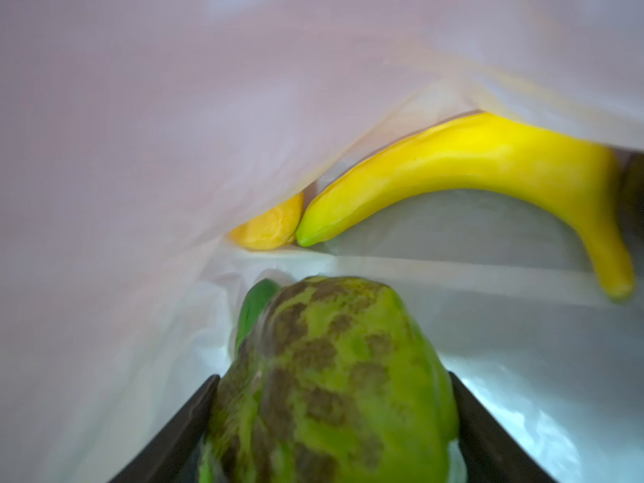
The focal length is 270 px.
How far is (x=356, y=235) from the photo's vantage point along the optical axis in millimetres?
178

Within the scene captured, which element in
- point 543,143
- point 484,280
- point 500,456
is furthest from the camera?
point 484,280

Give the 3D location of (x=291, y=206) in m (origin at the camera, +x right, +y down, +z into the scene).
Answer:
(-0.021, -0.022, 0.184)

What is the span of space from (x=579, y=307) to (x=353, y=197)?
0.112m

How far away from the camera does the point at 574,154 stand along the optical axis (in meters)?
0.103

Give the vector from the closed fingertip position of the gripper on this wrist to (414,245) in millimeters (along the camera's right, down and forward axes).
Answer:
(53, -46, 60)

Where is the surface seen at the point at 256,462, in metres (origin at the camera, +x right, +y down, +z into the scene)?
(-0.015, 0.047, 0.063)

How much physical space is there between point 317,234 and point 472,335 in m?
0.100

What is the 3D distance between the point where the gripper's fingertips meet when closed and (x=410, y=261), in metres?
0.088

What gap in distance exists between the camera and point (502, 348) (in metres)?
0.128

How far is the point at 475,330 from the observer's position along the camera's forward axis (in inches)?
5.31

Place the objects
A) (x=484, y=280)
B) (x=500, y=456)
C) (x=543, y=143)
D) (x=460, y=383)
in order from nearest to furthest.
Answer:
(x=500, y=456)
(x=460, y=383)
(x=543, y=143)
(x=484, y=280)

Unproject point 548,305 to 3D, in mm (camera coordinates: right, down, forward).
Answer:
(101, 27, 120)

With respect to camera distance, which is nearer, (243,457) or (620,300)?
(243,457)

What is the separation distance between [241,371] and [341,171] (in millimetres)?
141

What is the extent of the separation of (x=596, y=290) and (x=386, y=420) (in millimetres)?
113

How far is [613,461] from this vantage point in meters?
0.105

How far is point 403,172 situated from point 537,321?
3.47 inches

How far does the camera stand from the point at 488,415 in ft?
0.238

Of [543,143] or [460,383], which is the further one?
[543,143]

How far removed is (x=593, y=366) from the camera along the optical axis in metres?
0.110

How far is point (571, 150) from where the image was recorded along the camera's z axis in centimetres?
10.3

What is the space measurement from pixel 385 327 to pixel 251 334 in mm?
41

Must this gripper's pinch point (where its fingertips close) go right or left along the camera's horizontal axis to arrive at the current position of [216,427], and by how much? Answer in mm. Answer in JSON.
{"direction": "left", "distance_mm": 29}

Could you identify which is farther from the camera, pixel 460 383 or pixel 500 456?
pixel 460 383

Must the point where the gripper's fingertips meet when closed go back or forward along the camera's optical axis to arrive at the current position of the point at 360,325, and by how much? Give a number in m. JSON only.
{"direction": "back", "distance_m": 0.024}

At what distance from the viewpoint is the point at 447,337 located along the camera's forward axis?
142 mm
